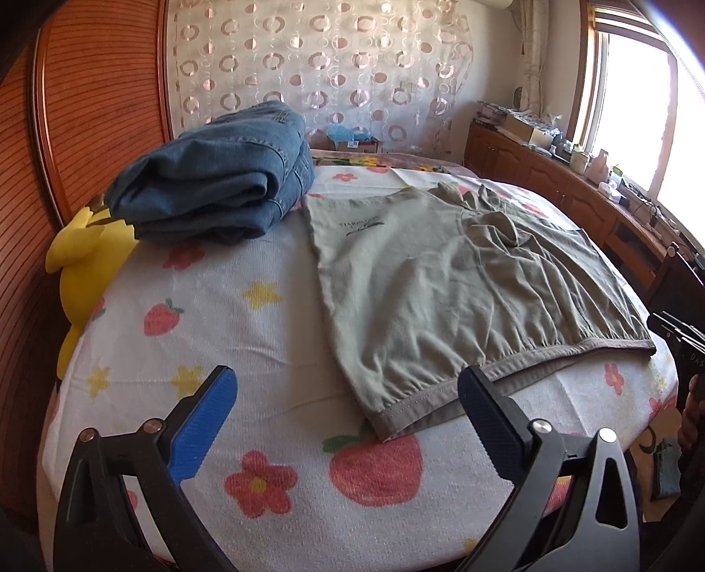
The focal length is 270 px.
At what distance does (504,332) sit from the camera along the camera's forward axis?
17.6 cm

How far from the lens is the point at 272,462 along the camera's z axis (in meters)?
0.11

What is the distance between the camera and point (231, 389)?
4.17 inches

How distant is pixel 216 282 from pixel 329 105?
78.39 inches

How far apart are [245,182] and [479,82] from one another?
2.41 meters

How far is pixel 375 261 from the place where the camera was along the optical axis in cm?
22.8

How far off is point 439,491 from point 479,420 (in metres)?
0.05

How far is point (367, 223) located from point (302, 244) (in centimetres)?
7.2

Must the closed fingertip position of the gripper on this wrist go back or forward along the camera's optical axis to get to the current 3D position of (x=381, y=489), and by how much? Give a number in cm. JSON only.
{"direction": "back", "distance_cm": 2.4}

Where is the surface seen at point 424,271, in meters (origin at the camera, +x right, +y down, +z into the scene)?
(0.064, -0.020, 0.214)

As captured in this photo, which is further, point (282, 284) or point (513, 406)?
point (282, 284)

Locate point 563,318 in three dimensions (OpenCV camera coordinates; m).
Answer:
(0.195, 0.020, 0.187)

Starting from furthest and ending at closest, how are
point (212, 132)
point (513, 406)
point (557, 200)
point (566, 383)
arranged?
point (557, 200), point (212, 132), point (566, 383), point (513, 406)

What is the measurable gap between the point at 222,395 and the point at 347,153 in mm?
1443

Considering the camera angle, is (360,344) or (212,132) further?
(212,132)

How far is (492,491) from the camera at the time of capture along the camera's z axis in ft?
0.33

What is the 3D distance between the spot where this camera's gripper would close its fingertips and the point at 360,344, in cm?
3.1

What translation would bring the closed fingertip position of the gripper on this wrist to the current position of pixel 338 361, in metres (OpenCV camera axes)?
(-0.004, 0.000, 0.015)

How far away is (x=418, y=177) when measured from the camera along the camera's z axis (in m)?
0.39

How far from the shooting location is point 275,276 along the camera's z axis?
20.7 centimetres

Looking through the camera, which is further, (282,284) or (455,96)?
(455,96)

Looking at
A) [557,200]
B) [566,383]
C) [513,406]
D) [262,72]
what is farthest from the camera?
[262,72]

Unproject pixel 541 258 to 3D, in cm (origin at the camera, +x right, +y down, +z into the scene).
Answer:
(21.7, -4.3, 24.4)

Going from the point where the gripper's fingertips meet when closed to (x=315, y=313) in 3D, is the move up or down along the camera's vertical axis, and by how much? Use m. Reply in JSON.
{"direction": "up", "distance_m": 0.023}

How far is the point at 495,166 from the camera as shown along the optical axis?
64.63 inches

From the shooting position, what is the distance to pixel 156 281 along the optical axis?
0.20 m

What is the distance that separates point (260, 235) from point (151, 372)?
144 mm
